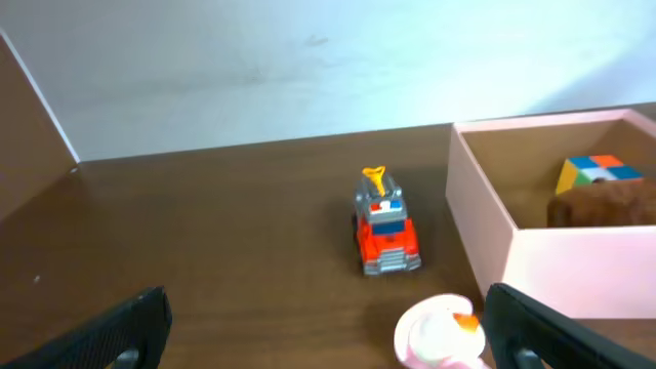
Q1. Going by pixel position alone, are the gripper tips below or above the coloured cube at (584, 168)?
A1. Below.

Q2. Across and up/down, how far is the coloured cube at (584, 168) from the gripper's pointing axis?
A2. 27.4 centimeters right and 6.8 centimeters down.

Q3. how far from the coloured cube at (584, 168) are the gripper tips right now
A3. 38.2 centimeters.

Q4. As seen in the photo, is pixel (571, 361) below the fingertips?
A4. Yes.

